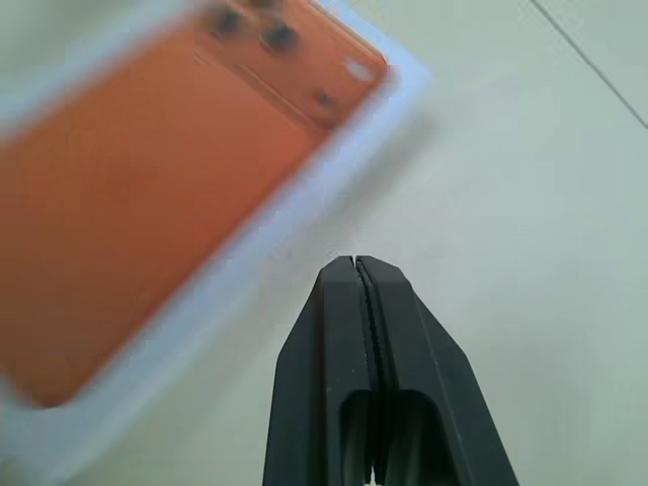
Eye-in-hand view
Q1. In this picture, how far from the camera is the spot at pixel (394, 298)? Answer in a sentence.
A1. The depth is 7.3 cm.

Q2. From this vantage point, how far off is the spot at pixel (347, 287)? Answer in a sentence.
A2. I'd say 7.7 cm.

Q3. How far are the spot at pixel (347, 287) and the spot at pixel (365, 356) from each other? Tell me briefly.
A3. Around 1.7 cm.

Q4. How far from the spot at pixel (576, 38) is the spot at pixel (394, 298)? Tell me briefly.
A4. Looks like 25.7 cm.

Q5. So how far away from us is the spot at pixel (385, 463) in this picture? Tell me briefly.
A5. Somewhere near 6.5 cm.

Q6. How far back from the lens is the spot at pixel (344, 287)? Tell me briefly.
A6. 7.7 cm, roughly.

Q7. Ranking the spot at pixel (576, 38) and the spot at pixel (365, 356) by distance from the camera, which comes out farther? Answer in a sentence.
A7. I think the spot at pixel (576, 38).

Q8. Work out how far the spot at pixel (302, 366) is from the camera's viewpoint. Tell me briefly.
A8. Around 6.5 cm.

